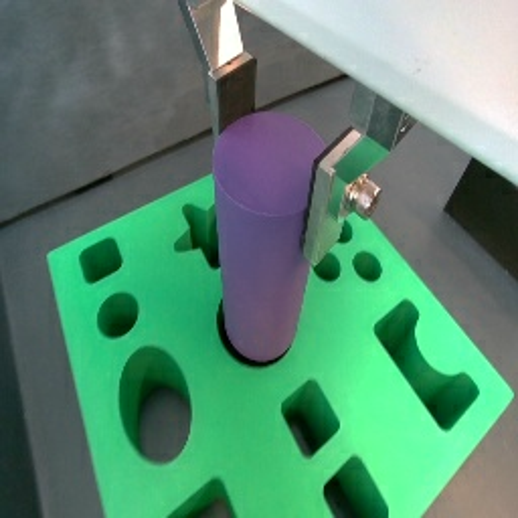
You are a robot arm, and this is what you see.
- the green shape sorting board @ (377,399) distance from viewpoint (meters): 0.19
